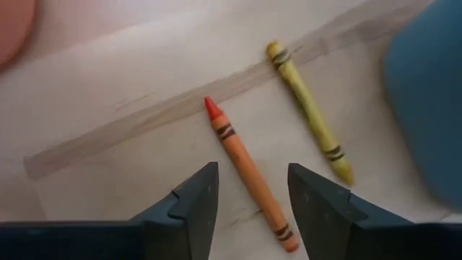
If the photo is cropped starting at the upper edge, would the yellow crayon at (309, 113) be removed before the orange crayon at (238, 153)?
yes
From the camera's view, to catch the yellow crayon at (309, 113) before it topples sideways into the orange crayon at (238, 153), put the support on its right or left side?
left
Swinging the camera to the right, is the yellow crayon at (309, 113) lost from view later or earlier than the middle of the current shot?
later
